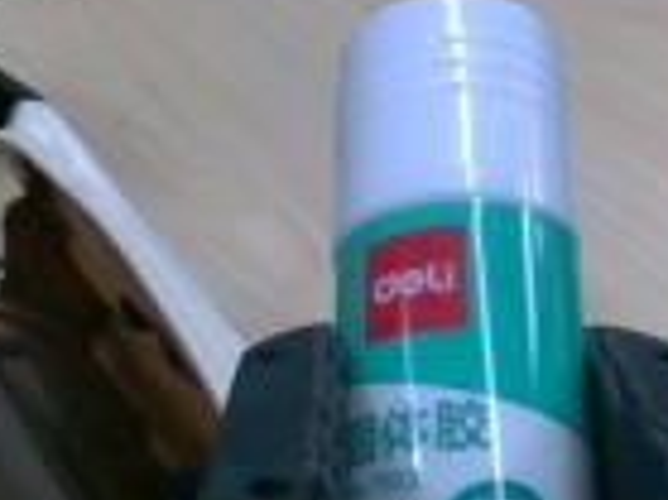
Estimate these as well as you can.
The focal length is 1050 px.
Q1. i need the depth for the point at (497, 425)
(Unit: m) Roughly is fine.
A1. 0.09 m

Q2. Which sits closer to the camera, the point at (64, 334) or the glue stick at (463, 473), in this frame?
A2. the glue stick at (463, 473)

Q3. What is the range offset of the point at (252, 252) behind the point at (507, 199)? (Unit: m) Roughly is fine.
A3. 0.30 m

